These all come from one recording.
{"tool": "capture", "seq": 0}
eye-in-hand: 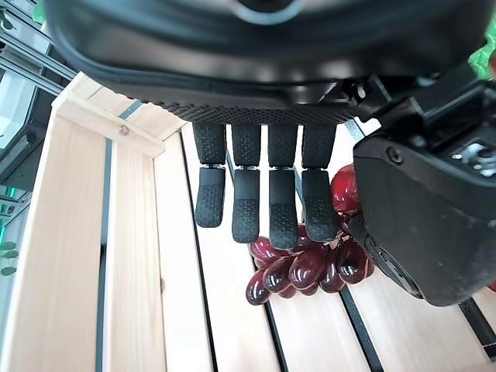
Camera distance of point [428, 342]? 6.0 in
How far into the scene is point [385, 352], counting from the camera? 6.4 in
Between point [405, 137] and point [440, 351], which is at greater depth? Point [440, 351]
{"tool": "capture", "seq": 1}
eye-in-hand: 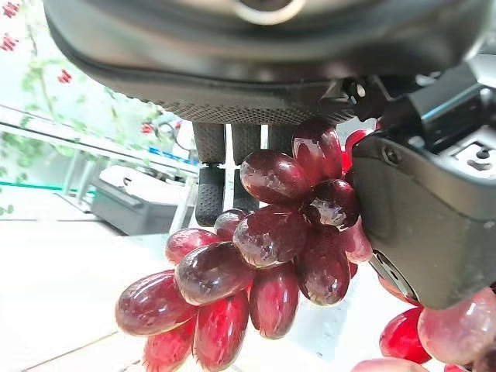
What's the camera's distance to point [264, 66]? 2.0 in
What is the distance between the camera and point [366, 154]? 2.8 in
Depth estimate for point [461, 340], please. 2.9 in
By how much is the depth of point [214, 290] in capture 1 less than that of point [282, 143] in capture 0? 2.1 in
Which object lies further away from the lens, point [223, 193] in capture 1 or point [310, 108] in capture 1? Point [223, 193] in capture 1
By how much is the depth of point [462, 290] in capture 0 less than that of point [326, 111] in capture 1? 1.0 in
